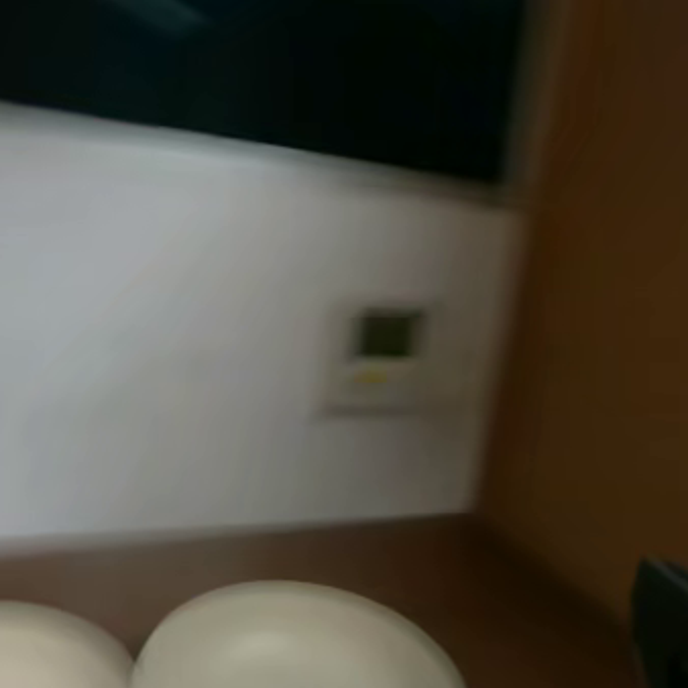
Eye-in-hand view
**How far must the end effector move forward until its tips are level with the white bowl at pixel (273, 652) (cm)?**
28.5 centimetres

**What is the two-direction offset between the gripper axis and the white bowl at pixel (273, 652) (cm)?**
left 0.9 centimetres, down 33.6 centimetres

